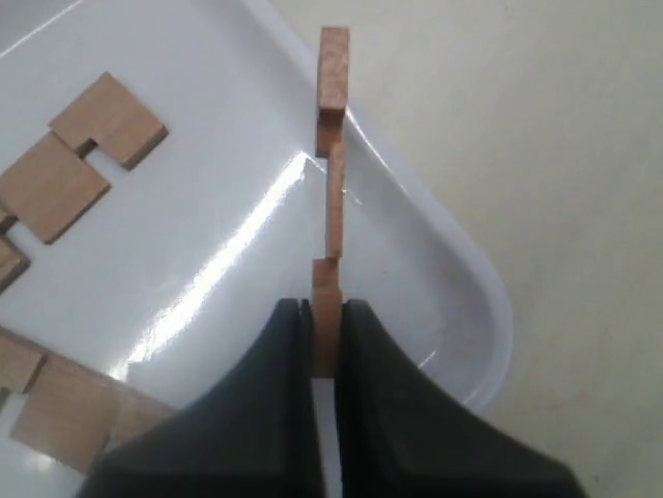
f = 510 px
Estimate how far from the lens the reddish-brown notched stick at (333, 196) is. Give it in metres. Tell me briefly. Approximately 0.112 meters.
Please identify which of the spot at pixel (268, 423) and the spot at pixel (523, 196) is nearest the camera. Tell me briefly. Closer: the spot at pixel (268, 423)
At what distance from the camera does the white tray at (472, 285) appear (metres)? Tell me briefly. Estimated at 0.151 meters.
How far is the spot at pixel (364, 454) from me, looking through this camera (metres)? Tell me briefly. Roughly 0.057 meters from the viewpoint.
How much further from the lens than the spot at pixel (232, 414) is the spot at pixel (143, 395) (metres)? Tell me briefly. 0.079 meters more distance.
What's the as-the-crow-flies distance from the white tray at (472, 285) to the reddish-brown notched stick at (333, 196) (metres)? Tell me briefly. Looks like 0.062 meters.
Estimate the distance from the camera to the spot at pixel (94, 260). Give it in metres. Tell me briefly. 0.153 meters or so.
